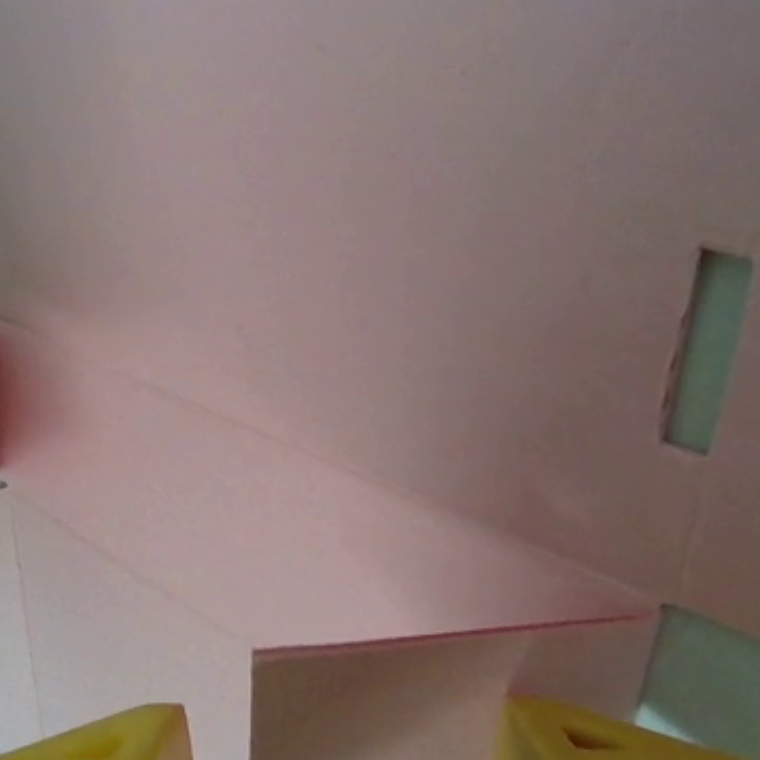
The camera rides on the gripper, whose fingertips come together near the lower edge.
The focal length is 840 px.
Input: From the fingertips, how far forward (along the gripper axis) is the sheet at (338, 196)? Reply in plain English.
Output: Depth-wise, along the approach, the sheet at (338, 196) lies in front of the fingers by 4.0 centimeters.
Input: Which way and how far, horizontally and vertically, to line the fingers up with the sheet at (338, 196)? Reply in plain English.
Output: The horizontal and vertical correction to target the sheet at (338, 196) is 0.0 centimeters left and 5.3 centimeters up.
